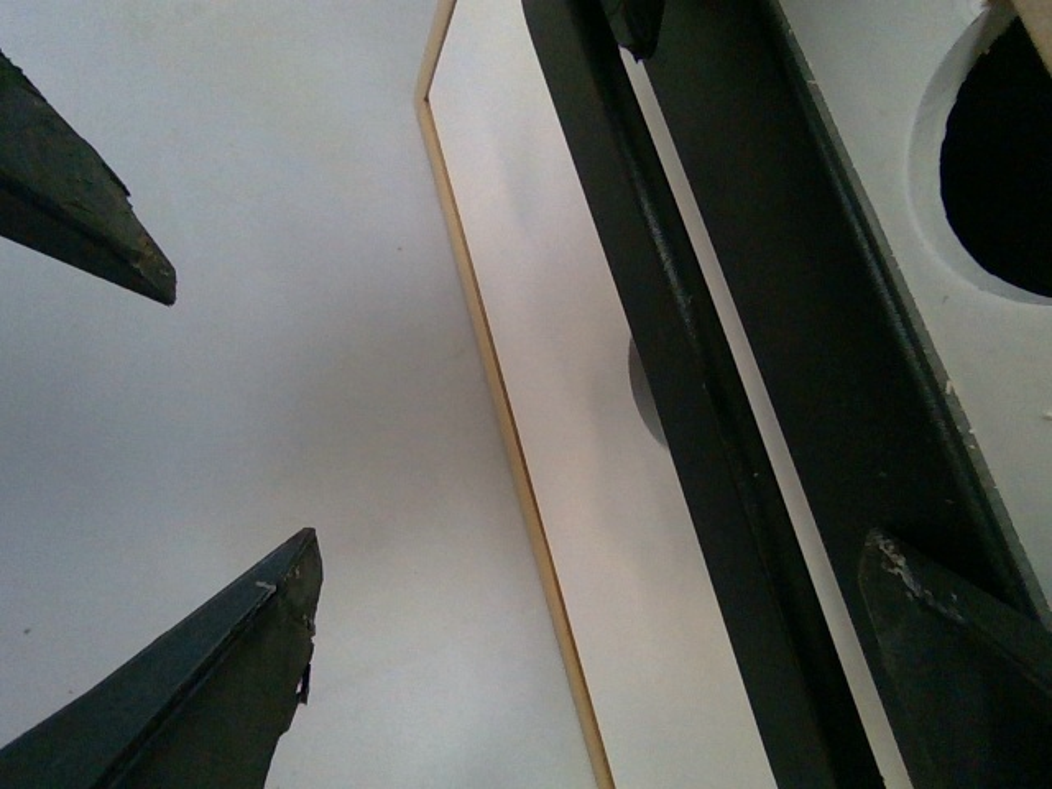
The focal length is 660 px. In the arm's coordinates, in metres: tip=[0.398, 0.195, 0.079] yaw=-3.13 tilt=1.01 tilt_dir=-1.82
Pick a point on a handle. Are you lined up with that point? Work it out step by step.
Handle: pixel (691, 411)
Spot straight below the gripper: (389, 629)
Gap right in the picture ≈ 0.007 m
Gap up in the picture ≈ 0.016 m
Picture right, in the arm's axes = (cos(yaw), sin(yaw)) = (cos(-3.13), sin(-3.13)) = (-1.000, -0.012)
Picture up, in the arm's axes = (-sin(yaw), cos(yaw)) = (0.012, -1.000)
Move = gap right * picture right + gap up * picture up = 0.007 * (-1.000, -0.012) + 0.016 * (0.012, -1.000) = (-0.007, -0.016) m
Goal = tip + move = (0.398, 0.195) + (-0.007, -0.016) = (0.391, 0.179) m
Distance to move = sqrt((-0.007)^2 + (-0.016)^2) = 0.017 m
Lined up (within 0.02 m)? 0.017 < 0.02, so yes
